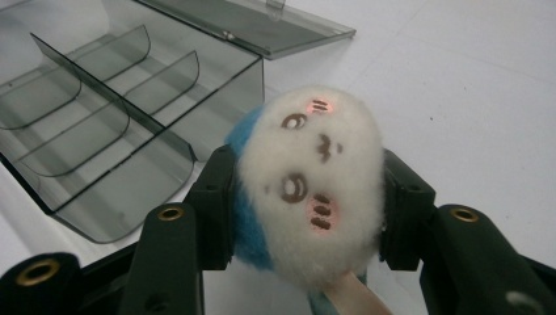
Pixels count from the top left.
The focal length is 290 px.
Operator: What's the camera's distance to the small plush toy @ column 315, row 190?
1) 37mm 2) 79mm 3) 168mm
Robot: 2
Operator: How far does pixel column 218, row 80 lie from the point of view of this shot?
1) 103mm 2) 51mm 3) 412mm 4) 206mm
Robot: 4
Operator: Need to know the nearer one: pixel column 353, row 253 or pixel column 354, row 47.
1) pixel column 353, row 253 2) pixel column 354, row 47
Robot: 1
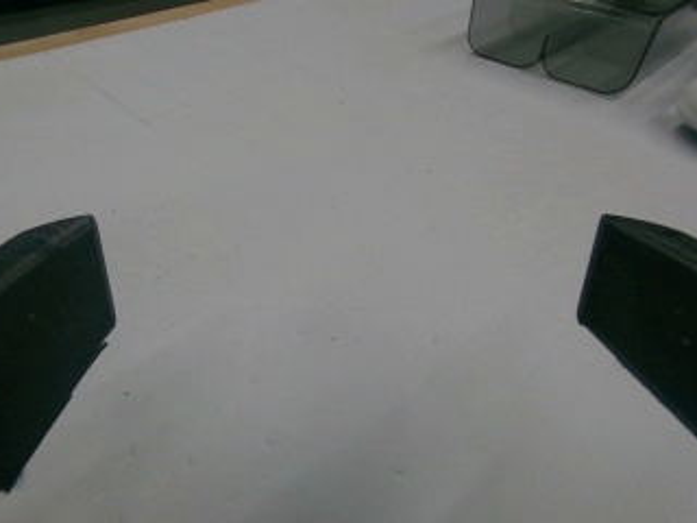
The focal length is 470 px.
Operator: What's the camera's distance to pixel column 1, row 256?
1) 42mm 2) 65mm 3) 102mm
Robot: 2
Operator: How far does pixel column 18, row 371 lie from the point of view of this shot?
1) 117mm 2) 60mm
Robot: 2
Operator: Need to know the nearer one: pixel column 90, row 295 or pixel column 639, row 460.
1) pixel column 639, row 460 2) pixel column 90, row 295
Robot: 2
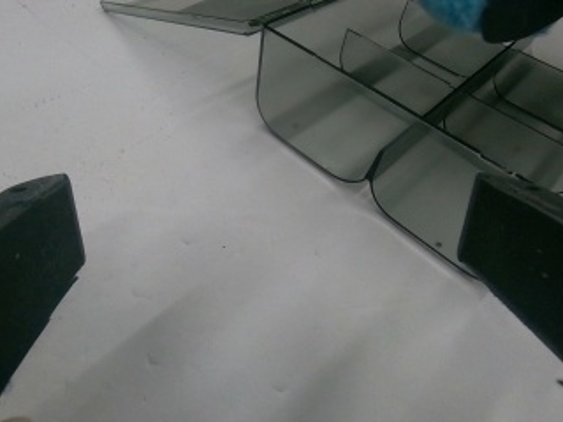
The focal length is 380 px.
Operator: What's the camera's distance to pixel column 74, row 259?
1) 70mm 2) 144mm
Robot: 1
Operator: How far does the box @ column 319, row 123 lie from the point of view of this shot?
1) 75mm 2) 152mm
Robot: 2
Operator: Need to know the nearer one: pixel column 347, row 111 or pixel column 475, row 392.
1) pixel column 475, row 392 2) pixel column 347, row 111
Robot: 1
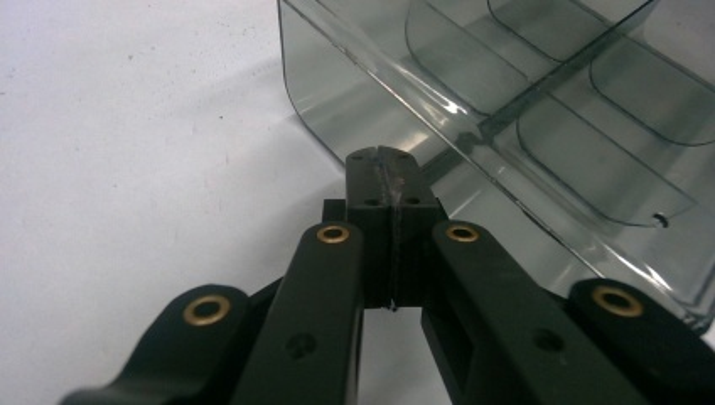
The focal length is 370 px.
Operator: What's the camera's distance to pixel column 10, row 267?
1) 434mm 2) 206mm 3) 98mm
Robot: 3
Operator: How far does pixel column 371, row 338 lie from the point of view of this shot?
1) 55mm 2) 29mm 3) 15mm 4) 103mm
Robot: 4
